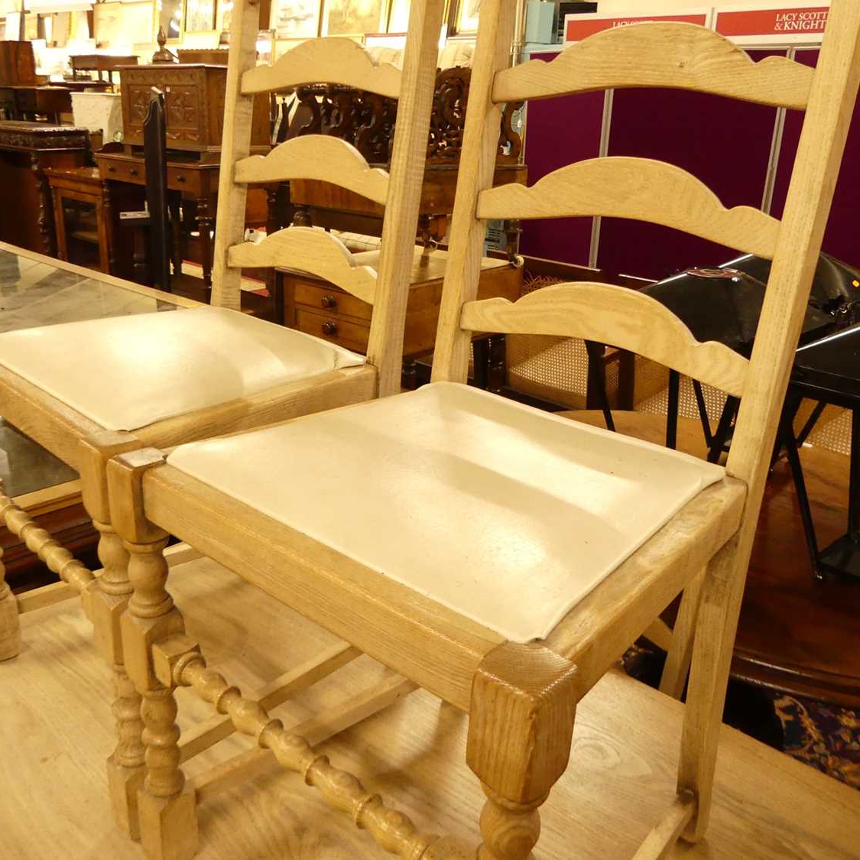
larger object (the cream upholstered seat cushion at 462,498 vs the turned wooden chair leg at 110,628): The cream upholstered seat cushion.
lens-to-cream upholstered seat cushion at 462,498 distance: 0.93 m.
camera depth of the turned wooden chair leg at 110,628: 1.06 m.
